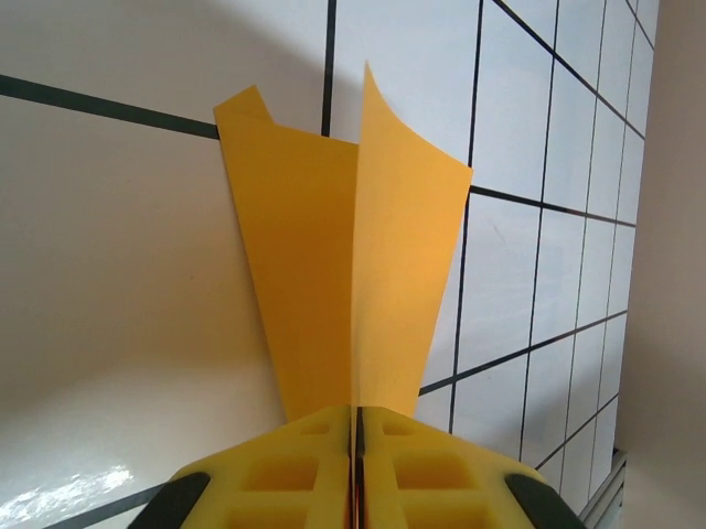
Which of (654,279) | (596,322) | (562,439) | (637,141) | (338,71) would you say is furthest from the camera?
(654,279)

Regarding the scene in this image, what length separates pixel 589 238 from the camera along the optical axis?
381 mm

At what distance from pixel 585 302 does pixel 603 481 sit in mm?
265

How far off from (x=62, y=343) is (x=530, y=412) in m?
0.305

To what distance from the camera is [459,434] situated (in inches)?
9.51

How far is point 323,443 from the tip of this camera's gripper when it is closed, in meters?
0.022

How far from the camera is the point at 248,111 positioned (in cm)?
12.9

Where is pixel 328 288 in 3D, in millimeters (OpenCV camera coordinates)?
(-8, 7, 150)

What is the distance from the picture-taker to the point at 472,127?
0.221 m

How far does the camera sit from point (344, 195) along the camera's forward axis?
150mm

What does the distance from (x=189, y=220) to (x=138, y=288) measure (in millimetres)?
22

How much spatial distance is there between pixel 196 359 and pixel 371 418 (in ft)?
0.209

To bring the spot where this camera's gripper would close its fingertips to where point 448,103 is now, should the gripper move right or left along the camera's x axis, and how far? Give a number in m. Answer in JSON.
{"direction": "right", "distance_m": 0.044}

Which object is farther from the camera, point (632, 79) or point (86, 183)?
point (632, 79)

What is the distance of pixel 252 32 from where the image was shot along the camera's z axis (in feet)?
0.418

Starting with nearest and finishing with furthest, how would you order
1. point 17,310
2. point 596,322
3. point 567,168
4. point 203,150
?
point 17,310 < point 203,150 < point 567,168 < point 596,322

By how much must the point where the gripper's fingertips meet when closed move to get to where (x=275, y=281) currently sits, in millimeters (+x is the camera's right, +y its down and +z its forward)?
(-25, -30, 45)

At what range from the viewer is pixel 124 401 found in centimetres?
11.1

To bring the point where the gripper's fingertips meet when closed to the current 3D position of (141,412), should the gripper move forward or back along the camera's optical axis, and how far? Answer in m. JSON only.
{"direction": "forward", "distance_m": 0.021}

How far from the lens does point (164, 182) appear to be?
0.113 m

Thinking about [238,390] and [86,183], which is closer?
[86,183]

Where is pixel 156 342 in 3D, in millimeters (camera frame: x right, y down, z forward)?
(-52, 20, 116)

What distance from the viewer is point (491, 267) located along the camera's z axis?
0.820 feet

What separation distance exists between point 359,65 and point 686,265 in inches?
21.80

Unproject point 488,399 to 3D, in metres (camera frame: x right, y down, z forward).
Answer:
(0.083, 0.080, 0.263)

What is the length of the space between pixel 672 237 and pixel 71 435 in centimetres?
63.9

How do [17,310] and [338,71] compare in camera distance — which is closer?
[17,310]
